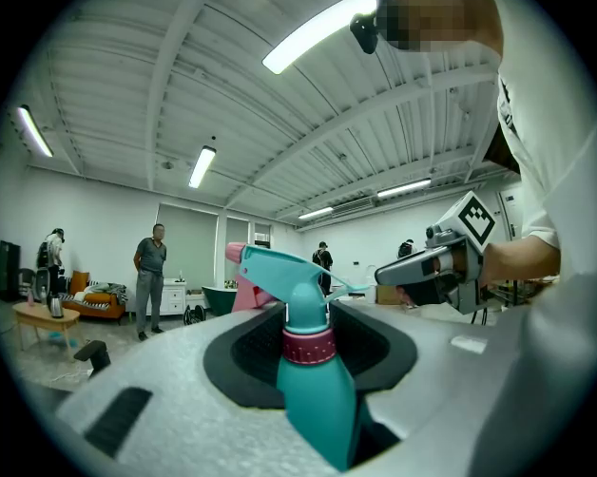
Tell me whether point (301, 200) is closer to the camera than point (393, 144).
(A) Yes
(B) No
(B)
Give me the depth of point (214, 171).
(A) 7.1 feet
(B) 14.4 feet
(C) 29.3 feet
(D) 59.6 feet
(A)
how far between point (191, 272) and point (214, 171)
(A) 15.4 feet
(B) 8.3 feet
(B)
